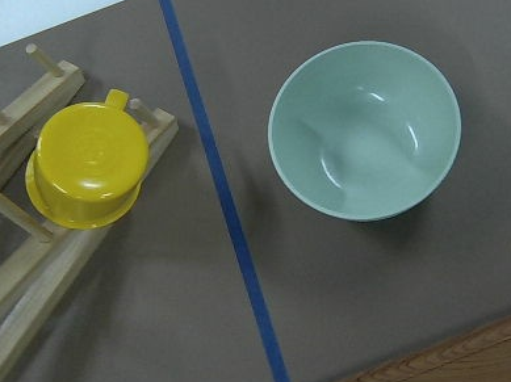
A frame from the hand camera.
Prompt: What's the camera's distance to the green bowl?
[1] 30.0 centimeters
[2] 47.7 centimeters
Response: 2

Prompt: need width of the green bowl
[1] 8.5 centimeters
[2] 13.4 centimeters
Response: 2

